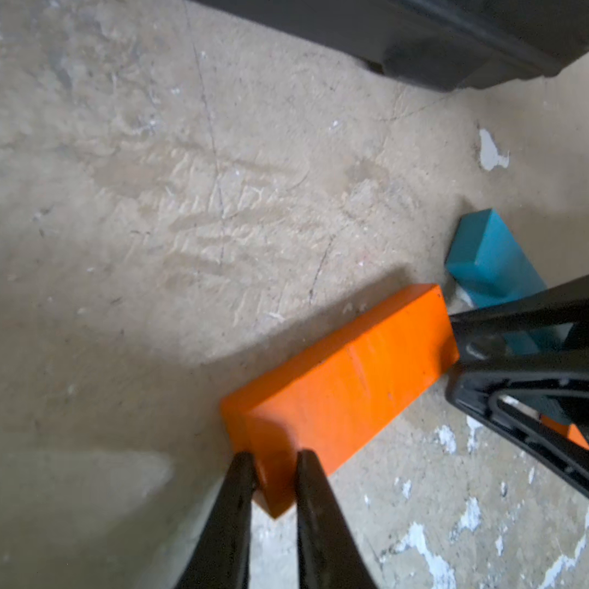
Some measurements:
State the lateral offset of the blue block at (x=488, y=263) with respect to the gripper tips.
right by 3.5 in
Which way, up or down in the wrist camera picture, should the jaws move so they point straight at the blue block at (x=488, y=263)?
up
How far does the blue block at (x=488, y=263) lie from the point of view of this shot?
6.1 in
